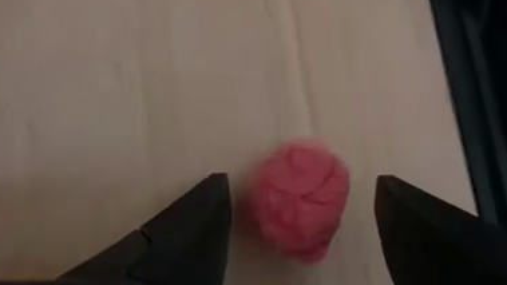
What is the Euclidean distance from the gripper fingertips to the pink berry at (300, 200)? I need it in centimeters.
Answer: roughly 1.1cm
